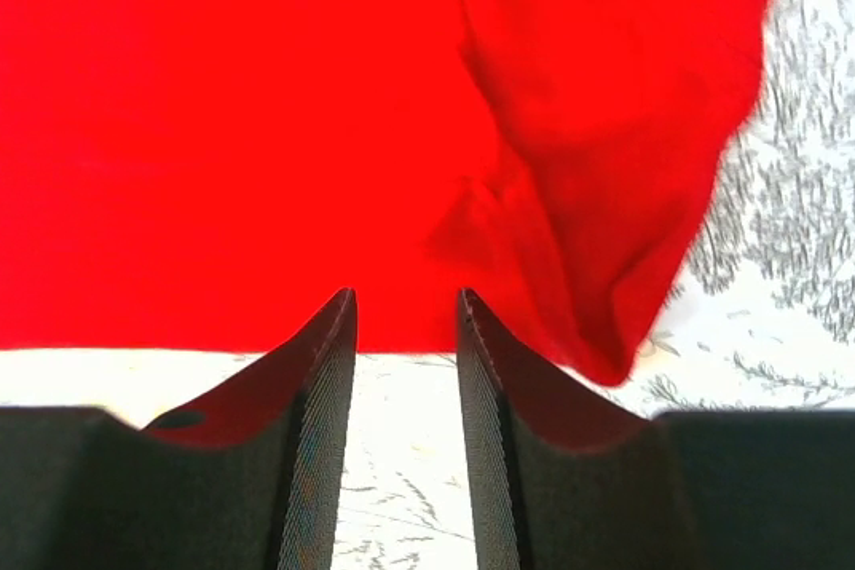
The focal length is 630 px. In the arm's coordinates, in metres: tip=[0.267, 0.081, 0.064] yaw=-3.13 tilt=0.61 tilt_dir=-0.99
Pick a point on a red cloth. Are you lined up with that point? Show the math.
Red cloth: pixel (227, 77)
Going straight down, the gripper lands at: (463, 229)
Gap right in the image ~ -0.078 m
Gap up in the image ~ 0.043 m
Image right, in the arm's axes = (cos(yaw), sin(yaw)) = (cos(-3.13), sin(-3.13)) = (-1.000, -0.012)
Image up, in the arm's axes = (-sin(yaw), cos(yaw)) = (0.012, -1.000)
Move = gap right * image right + gap up * image up = -0.078 * (-1.000, -0.012) + 0.043 * (0.012, -1.000) = (0.079, -0.042) m
Goal = tip + move = (0.267, 0.081) + (0.079, -0.042) = (0.346, 0.039) m
Distance to move = sqrt(0.079**2 + (-0.042)**2) = 0.089 m
Lined up (within 0.02 m)? 0.089 >= 0.02, so no
